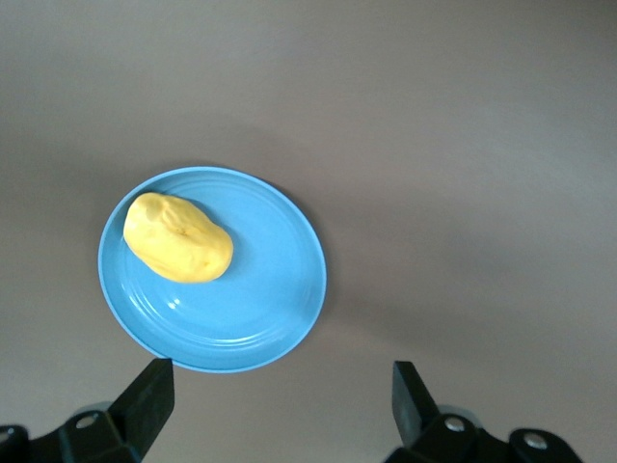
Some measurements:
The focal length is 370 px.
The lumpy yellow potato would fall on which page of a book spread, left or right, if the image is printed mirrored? Right.
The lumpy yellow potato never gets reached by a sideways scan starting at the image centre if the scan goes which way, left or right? Right.
